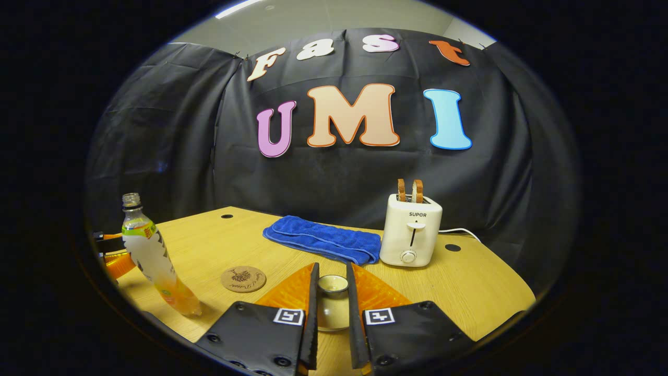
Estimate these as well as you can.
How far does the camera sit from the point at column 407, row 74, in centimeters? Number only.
51.2
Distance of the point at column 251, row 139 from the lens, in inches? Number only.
33.4
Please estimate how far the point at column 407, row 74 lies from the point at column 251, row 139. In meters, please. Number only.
0.919
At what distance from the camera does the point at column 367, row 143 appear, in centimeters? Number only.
62.7
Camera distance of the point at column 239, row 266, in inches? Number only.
11.4
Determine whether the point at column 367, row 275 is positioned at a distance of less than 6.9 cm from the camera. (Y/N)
N.
